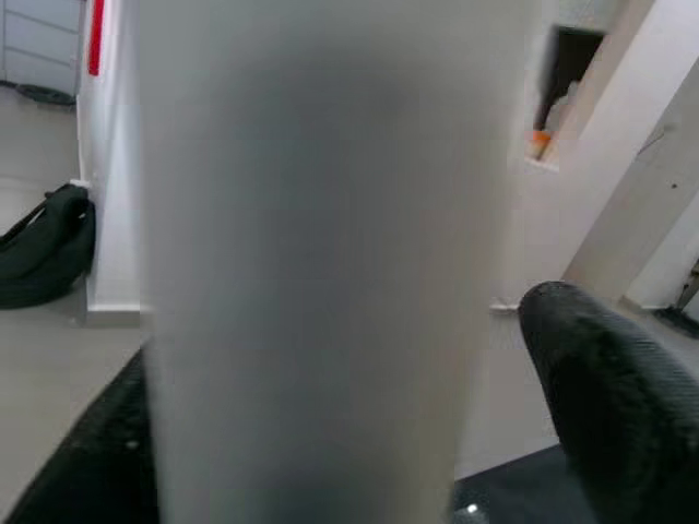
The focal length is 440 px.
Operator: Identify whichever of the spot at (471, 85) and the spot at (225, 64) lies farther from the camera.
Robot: spot at (471, 85)
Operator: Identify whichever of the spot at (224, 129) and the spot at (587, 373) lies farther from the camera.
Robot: spot at (587, 373)
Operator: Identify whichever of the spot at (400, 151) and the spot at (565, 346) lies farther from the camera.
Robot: spot at (565, 346)
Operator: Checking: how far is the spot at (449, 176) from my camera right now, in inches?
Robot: 1.9
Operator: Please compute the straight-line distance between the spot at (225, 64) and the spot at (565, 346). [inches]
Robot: 2.7
